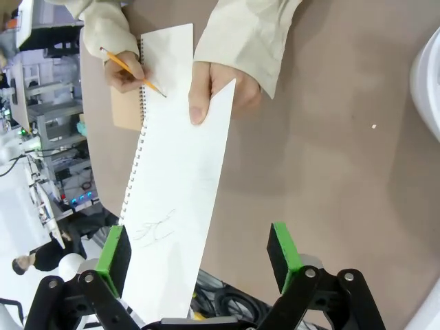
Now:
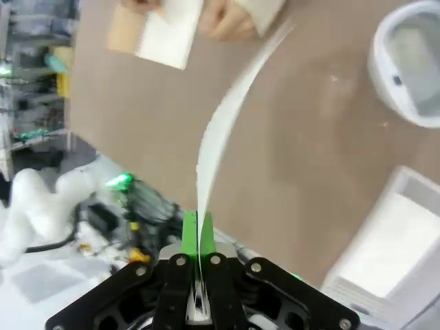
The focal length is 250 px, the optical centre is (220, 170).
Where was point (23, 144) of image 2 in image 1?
[73, 211]
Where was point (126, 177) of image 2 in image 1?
hidden
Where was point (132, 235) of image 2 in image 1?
[192, 301]
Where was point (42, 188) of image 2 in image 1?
hidden
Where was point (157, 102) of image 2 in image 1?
hidden
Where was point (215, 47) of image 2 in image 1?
hidden
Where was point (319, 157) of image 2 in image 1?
[371, 225]
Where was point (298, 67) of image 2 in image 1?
[326, 121]
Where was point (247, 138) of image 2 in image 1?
[284, 214]
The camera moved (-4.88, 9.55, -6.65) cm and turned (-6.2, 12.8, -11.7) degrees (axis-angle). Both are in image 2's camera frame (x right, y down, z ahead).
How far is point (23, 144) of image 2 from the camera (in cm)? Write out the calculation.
Same point in image 1: (73, 211)
Lens distortion: too large to triangulate
Estimated depth ~ 195.5 cm
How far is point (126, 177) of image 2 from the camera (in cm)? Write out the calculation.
Same point in image 1: hidden, so can't triangulate
Estimated depth ~ 85.2 cm
